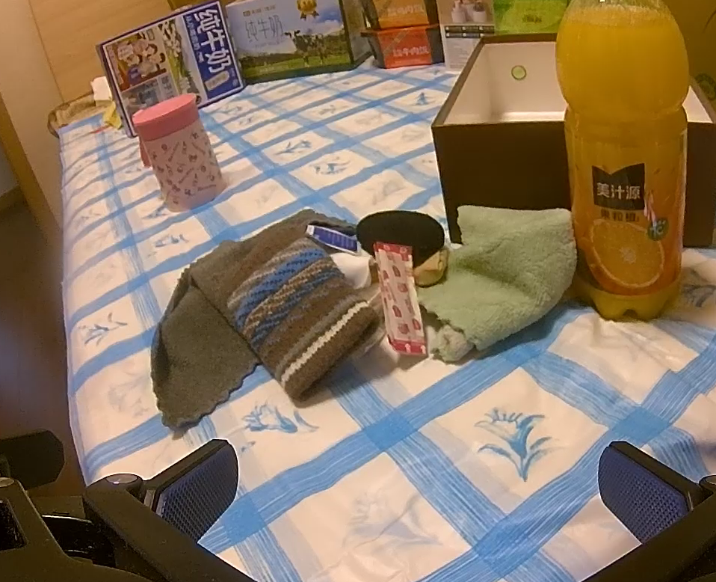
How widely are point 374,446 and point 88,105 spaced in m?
1.649

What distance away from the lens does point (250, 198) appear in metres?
0.697

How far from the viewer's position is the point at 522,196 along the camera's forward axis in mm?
458

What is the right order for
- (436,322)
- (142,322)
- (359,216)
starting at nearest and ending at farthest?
(436,322), (142,322), (359,216)

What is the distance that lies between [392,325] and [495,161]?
167mm

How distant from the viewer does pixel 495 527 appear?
0.280 meters

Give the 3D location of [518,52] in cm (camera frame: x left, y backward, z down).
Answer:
(-21.1, -69.1, -32.7)

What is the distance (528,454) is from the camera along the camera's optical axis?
1.031ft

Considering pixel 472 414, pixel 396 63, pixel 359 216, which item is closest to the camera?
pixel 472 414

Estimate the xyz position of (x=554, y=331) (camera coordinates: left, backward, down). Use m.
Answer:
(-0.144, -0.393, 0.029)

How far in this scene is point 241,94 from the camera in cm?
117.4

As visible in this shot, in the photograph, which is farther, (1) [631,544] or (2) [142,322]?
(2) [142,322]

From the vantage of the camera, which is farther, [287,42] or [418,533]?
[287,42]

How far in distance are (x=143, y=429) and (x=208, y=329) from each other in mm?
106

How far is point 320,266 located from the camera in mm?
430

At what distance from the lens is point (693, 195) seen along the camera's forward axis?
40.4 cm

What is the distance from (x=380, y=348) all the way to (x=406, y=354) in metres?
0.023

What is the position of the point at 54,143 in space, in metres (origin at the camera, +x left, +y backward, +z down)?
(1.103, -1.761, -0.533)

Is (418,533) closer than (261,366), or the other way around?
(418,533)

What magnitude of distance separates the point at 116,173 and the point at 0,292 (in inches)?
59.52

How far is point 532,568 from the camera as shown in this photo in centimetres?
25.4

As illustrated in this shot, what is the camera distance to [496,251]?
0.407m

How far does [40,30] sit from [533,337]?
74.88 inches
